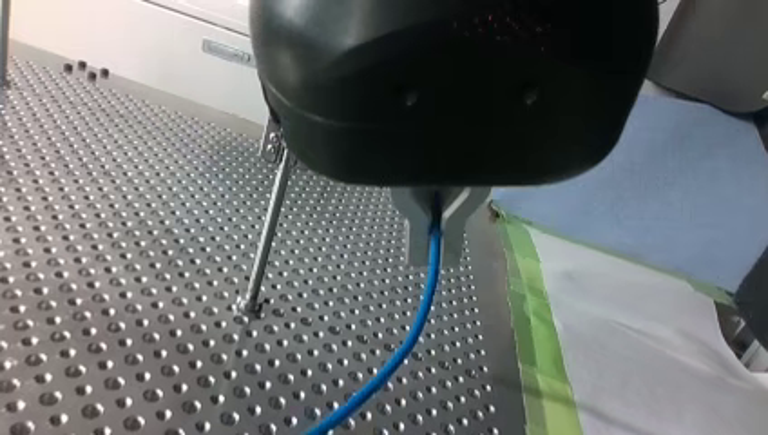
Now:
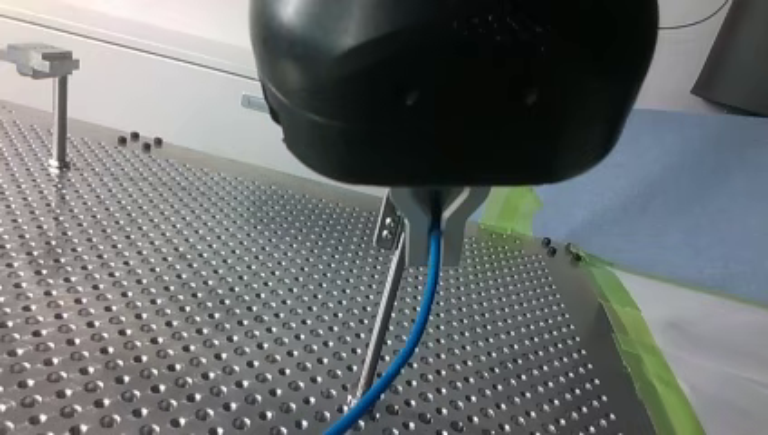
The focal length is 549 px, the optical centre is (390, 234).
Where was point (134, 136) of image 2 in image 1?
[81, 65]
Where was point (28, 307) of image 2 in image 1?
out of view
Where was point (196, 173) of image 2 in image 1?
[138, 104]
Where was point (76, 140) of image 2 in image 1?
[21, 62]
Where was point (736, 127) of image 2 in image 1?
[673, 110]
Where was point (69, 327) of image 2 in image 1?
out of view
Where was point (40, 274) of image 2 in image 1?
out of view
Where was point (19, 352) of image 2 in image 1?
out of view
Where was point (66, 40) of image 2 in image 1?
out of view
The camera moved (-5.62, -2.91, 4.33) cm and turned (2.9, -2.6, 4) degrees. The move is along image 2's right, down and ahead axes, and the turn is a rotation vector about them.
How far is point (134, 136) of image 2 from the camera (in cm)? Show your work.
Match in image 1: (81, 65)
Lens distortion: small
Without the rotation = (81, 65) rotated by (-2.9, 2.6, -4) degrees = (107, 119)
Disparity in x = 107 - 134 = -27 px
Pixels from centre = 107 - 390 = -283 px
Depth = (focal length * move right - pixels from centre * move ahead) / disparity = (549 * (-5.62) - (-283) * 4.33) / (-27) = (-3085.38 - (-1225.39)) / (-27) = -1859.99 / (-27) = 68.9 cm
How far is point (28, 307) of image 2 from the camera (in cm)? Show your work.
Match in image 1: out of view, so can't triangulate
Depth ≈ 33.9 cm
